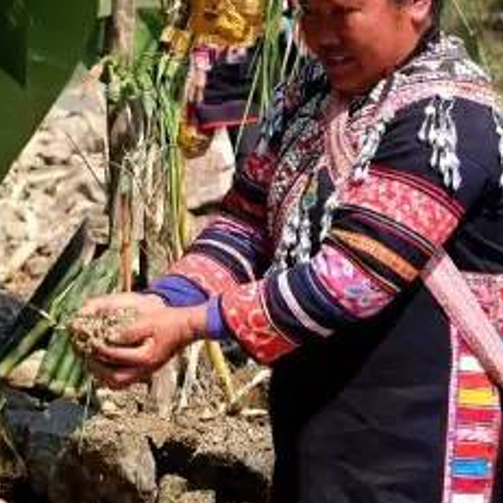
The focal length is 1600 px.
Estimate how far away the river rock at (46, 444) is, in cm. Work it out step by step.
Edges: (45, 405), (45, 501)
Actual size ≈ 26.0 cm
Apparent size = 501 - 405 = 96 px
Distance from the camera = focal length · actual size / apparent size = 1600 · 26.0 / 96 = 433.3 cm
